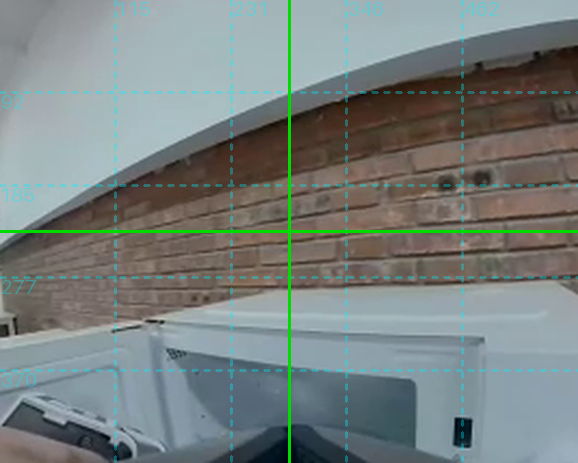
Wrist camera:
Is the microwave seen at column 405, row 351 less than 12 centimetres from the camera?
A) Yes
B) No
B) No
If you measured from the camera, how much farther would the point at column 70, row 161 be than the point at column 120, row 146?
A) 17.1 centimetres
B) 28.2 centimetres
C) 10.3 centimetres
B) 28.2 centimetres
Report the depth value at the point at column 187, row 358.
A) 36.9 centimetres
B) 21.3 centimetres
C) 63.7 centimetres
A) 36.9 centimetres
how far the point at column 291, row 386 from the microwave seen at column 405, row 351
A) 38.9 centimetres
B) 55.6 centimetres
A) 38.9 centimetres
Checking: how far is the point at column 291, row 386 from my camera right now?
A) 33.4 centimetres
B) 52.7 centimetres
B) 52.7 centimetres
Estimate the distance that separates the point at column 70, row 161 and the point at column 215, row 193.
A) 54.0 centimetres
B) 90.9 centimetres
B) 90.9 centimetres
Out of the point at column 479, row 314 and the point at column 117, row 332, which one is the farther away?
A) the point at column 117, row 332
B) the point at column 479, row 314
A) the point at column 117, row 332
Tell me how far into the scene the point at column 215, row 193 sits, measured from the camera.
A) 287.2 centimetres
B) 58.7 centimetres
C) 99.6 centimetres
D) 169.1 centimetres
C) 99.6 centimetres
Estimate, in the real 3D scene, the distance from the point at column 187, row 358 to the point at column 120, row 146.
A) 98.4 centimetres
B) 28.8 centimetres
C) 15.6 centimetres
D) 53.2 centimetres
A) 98.4 centimetres
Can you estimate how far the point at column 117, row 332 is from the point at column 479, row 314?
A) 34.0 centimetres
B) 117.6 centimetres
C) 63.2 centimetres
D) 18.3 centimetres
A) 34.0 centimetres
